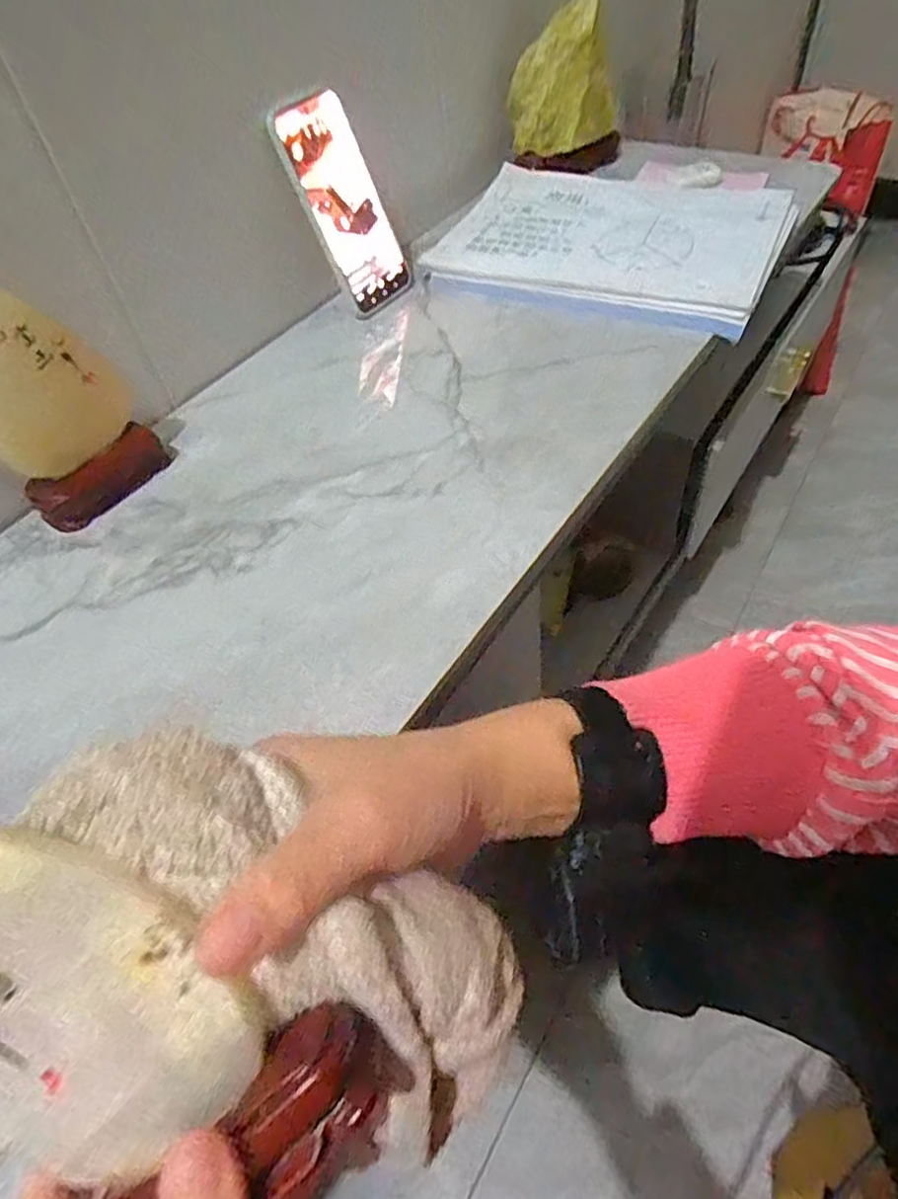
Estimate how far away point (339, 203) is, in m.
0.57
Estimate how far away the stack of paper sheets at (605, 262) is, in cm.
63.1
